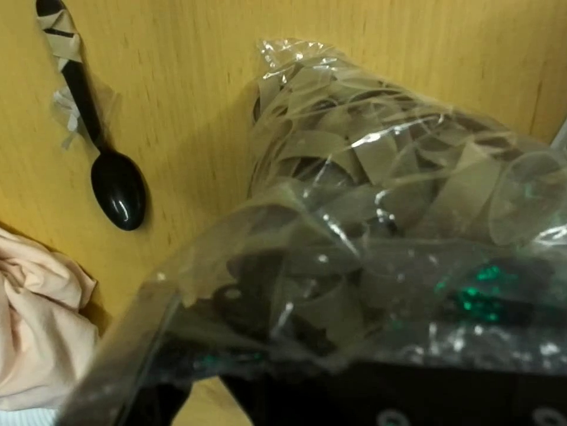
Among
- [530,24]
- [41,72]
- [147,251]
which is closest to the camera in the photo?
[530,24]

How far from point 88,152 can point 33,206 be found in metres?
0.073

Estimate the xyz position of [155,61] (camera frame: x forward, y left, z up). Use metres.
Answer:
(0.272, 0.080, 0.095)

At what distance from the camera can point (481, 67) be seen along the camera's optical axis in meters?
0.247

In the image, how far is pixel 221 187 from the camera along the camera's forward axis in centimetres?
31.0

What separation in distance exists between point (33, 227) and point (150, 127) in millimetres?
140

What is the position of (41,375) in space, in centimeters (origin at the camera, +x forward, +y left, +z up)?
(31.4, 17.4, -11.6)

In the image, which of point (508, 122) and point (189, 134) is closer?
point (508, 122)

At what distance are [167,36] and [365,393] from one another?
0.247m

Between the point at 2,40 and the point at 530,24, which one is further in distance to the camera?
the point at 2,40

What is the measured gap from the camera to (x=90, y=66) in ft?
0.915

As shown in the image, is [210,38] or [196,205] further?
[196,205]

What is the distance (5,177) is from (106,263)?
0.321ft

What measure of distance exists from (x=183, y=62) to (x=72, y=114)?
87mm

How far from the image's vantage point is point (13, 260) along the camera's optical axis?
1.095 ft

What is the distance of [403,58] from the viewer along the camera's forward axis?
0.251 m

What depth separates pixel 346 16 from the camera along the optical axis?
24.4 centimetres

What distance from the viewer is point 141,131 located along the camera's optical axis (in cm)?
29.6

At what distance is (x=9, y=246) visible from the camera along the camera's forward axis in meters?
0.331

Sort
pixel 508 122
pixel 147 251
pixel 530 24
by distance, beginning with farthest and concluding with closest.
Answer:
pixel 147 251 → pixel 508 122 → pixel 530 24

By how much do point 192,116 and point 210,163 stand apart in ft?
0.112

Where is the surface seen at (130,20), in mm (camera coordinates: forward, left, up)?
(262, 92, 116)

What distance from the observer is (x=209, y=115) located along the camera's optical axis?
0.931ft
